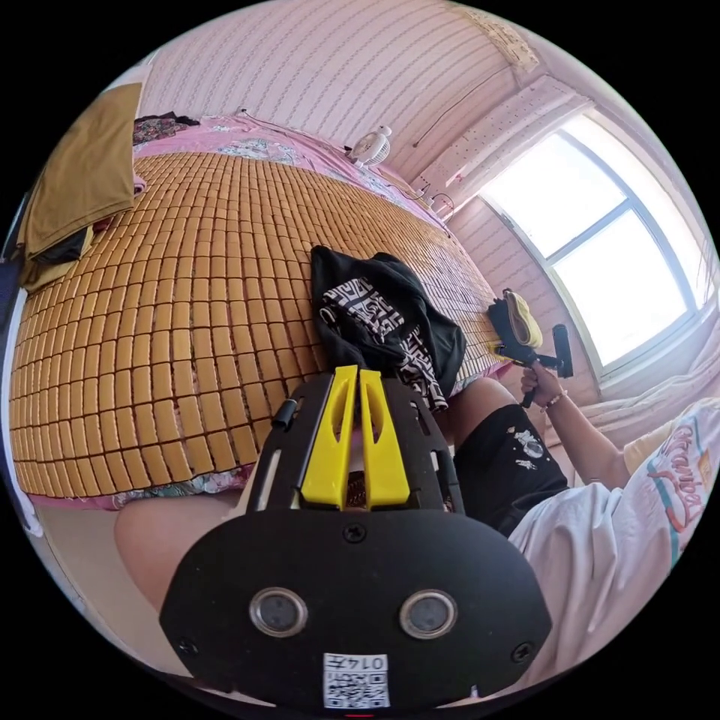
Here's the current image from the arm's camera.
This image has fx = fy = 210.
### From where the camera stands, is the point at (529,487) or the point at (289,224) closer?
The point at (529,487).

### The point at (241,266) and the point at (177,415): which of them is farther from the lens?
The point at (241,266).

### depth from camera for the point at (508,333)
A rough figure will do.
26 in.

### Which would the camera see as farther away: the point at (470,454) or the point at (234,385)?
The point at (470,454).

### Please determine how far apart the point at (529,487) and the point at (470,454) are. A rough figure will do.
5 in.

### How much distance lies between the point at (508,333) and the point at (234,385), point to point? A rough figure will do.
33 in.

